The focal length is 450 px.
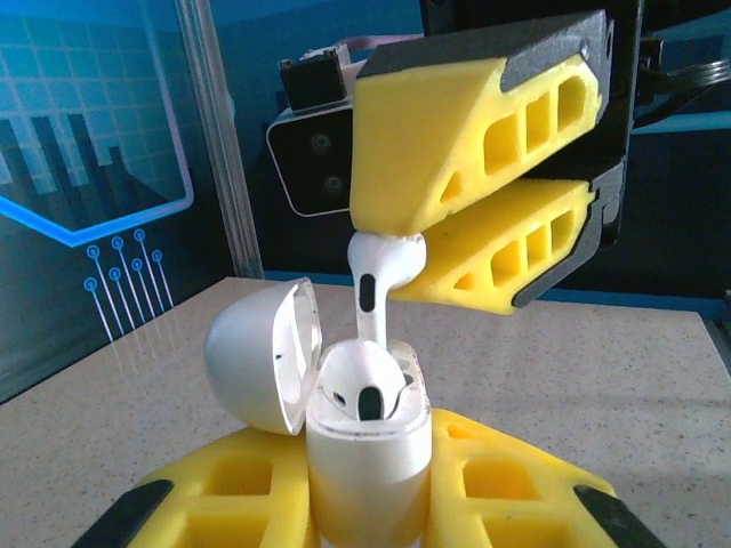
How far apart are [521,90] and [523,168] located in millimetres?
17

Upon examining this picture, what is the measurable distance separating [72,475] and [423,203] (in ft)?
1.419

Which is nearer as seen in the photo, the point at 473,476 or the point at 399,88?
the point at 473,476

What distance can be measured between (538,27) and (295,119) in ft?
0.333

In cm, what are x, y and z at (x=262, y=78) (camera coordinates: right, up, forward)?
(-16.3, 30.9, 69.9)

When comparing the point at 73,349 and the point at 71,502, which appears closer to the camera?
the point at 71,502

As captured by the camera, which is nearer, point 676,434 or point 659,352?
point 676,434

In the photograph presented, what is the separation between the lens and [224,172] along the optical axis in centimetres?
76.2

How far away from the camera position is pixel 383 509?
63 millimetres

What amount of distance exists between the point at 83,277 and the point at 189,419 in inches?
10.92

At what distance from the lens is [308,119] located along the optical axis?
0.172 metres

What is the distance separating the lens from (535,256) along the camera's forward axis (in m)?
0.116

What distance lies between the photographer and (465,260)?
0.323 ft

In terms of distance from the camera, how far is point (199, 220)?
2.446ft

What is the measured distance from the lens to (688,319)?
1.628 feet

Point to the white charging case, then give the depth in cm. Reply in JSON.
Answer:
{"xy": [368, 457], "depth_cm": 6.1}

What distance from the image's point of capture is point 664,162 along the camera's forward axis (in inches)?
20.60

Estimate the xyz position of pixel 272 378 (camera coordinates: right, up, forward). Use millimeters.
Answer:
(-13, -15, 64)

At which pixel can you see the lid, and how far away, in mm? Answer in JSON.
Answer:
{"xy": [257, 354], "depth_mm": 65}
